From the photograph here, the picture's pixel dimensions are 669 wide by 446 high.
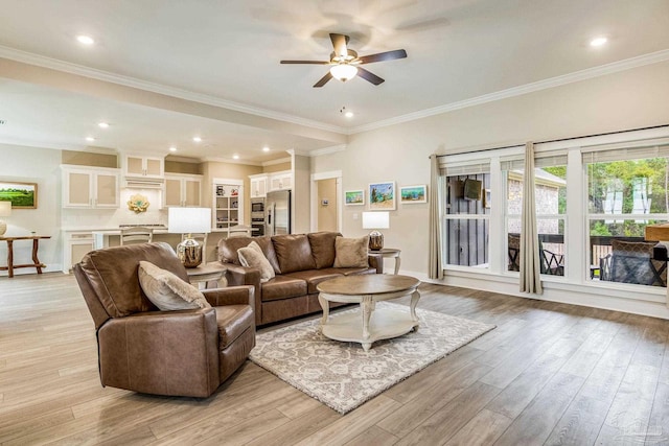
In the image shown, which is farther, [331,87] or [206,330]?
[331,87]

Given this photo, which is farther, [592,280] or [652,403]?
[592,280]

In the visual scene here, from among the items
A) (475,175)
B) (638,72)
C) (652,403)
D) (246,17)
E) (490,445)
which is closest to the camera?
(490,445)

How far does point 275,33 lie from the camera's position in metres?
3.43

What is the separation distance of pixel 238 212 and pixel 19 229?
4547mm

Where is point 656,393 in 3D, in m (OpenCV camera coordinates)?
(2.12, 1.12, 2.27)

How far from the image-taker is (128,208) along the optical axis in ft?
26.5

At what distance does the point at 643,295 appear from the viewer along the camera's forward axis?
13.1 feet

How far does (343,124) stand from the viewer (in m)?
6.82

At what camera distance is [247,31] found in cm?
338

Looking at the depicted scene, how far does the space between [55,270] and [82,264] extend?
6.80m

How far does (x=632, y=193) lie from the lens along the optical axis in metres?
4.17

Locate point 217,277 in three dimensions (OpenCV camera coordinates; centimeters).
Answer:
(-112, 52, 332)

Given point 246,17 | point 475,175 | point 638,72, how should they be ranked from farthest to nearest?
1. point 475,175
2. point 638,72
3. point 246,17

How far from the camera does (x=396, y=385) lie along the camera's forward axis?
238 cm

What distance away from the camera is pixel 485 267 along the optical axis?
5488 millimetres

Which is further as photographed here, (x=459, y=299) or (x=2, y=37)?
(x=459, y=299)

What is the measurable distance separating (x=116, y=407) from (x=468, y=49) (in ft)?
14.6

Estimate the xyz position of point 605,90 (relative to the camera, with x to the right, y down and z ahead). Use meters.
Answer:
(3.30, -1.62, 4.19)

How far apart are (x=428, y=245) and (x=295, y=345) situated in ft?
11.6

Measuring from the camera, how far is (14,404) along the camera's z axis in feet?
7.17

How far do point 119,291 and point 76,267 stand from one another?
29 centimetres

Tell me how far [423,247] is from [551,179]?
2.18 m
